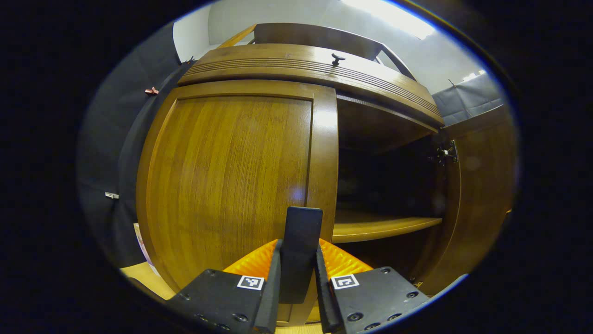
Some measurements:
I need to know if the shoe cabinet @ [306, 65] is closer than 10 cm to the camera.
no
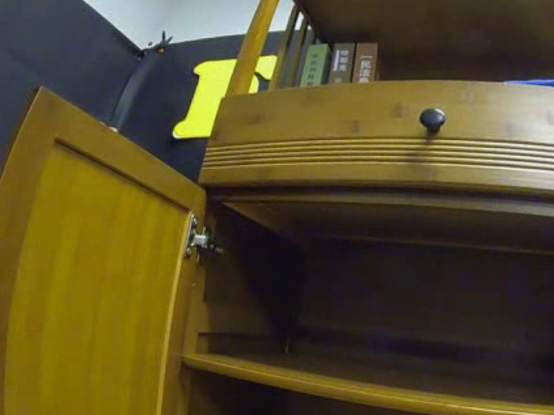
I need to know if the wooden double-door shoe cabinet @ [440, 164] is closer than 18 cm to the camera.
no
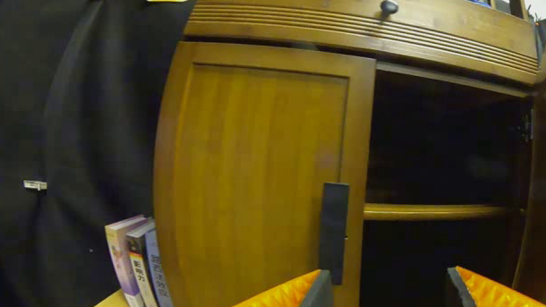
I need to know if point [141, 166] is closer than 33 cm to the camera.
no
